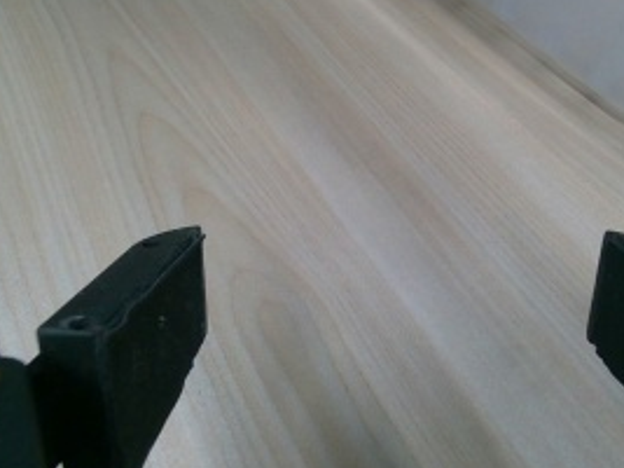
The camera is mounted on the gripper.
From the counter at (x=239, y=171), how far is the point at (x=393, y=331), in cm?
About 7.7 cm

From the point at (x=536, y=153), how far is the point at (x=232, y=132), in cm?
About 11.0 cm

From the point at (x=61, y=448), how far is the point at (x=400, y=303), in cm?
About 10.0 cm

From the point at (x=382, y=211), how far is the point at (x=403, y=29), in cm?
About 9.3 cm

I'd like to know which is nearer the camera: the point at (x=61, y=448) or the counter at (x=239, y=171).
The point at (x=61, y=448)

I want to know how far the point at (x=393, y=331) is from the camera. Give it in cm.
About 14.5 cm

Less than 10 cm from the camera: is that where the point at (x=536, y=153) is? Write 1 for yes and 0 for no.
0

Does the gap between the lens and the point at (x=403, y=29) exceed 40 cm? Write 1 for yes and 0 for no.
0

